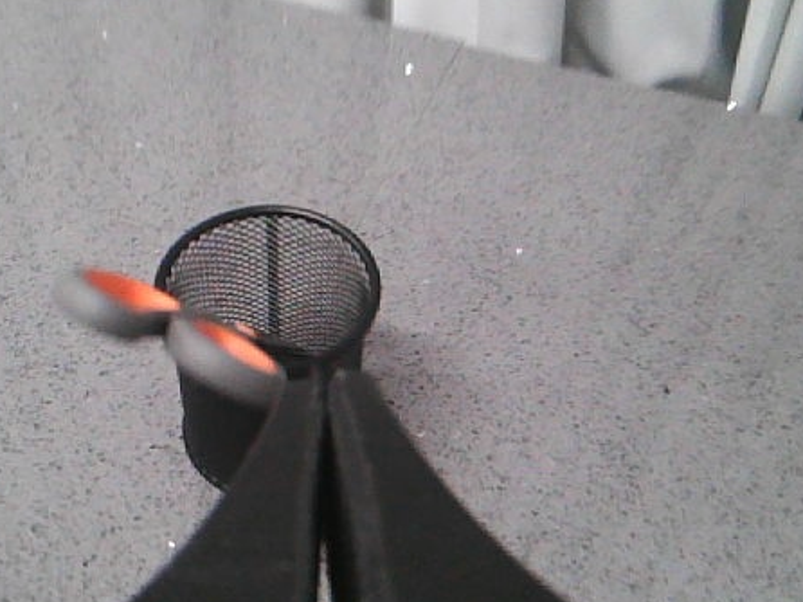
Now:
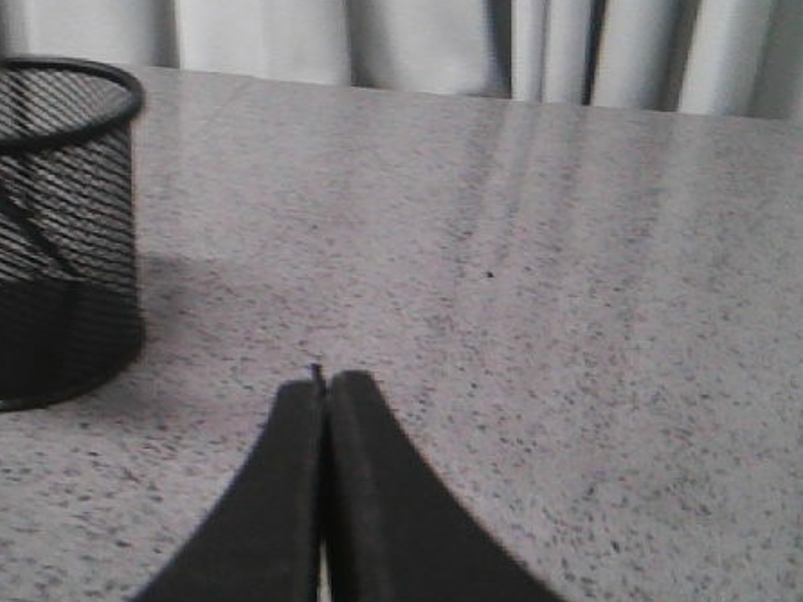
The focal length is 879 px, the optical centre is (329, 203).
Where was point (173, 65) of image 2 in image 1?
[384, 11]
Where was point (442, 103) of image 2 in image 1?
[651, 106]
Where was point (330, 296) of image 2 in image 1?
[516, 396]
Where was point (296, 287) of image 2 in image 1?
[487, 379]
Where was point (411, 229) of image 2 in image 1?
[598, 309]
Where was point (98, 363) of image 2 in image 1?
hidden
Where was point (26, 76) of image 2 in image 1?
[277, 220]
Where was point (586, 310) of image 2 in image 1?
[750, 453]
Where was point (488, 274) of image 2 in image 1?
[665, 386]
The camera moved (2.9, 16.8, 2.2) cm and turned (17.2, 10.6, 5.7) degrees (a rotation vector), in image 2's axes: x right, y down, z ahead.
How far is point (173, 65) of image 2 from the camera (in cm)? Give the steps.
Same point in image 1: (384, 11)
Lens distortion: small
With the camera's turn undone = (384, 11) rotated by (-17.2, -10.6, -5.7) degrees = (214, 282)
Disparity in y = 282 - 65 = 217 px
Pixels from centre = 282 - 203 = 79 px
Depth = (focal length * move down - pixels from centre * move ahead) / disparity = (879 * 16.8 - 79 * 2.2) / 217 = (14767.2 - 173.8) / 217 = 14593.4 / 217 = 67.3 cm
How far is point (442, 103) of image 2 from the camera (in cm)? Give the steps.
Same point in image 1: (651, 106)
Lens distortion: small
With the camera's turn undone = (651, 106) rotated by (-17.2, -10.6, -5.7) degrees = (480, 348)
Disparity in y = 348 - 103 = 245 px
Pixels from centre = 348 - 203 = 145 px
Depth = (focal length * move down - pixels from centre * move ahead) / disparity = (879 * 16.8 - 145 * 2.2) / 245 = (14767.2 - 319) / 245 = 14448.2 / 245 = 59.0 cm
